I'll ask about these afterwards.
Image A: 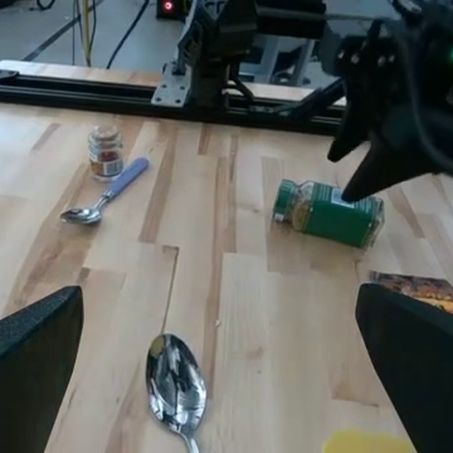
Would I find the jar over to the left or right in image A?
left
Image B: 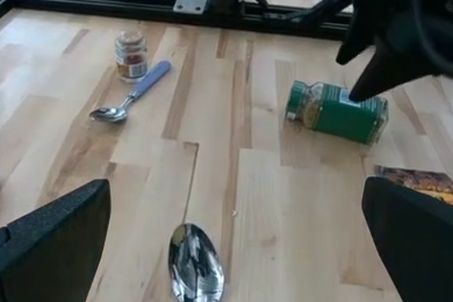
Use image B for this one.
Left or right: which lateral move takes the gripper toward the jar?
left
